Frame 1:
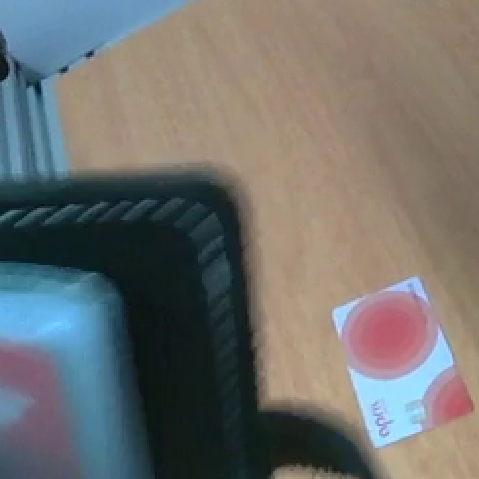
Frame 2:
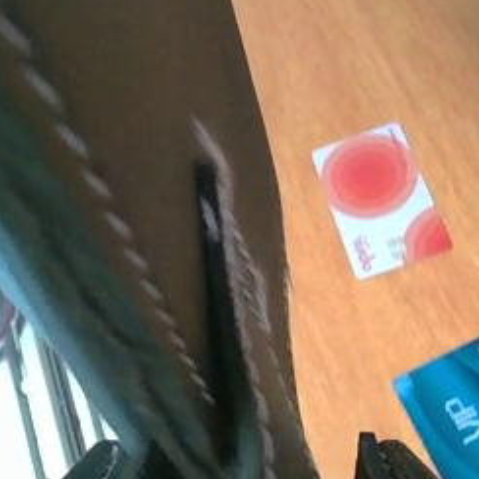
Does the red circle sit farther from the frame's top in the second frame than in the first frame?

no

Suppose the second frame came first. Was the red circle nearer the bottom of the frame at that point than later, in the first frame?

no

